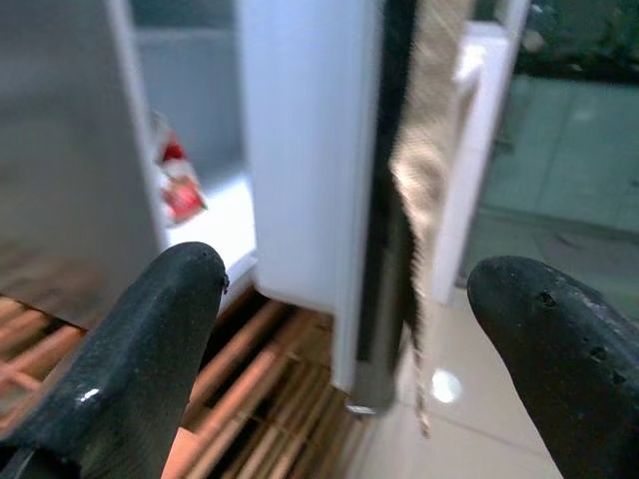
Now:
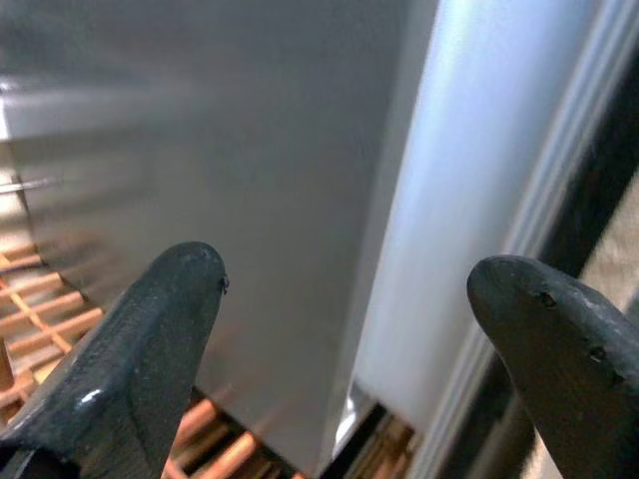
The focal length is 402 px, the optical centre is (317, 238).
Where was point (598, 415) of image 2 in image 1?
on the gripper
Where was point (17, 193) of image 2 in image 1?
out of view
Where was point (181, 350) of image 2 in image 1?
on the gripper
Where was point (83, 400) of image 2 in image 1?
on the gripper
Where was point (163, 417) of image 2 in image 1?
on the gripper
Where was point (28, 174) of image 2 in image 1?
out of view
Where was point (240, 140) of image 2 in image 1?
out of view
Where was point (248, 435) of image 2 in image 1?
hidden
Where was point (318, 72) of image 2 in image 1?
out of view
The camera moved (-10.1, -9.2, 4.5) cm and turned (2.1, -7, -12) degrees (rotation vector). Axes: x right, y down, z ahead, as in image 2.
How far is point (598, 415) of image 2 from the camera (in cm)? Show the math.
Match in image 1: it moves with the camera, so can't triangulate
Depth by eye ≈ 6.3 cm
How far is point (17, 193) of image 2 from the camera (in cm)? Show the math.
Match in image 1: out of view, so can't triangulate
Depth by eye ≈ 45.1 cm
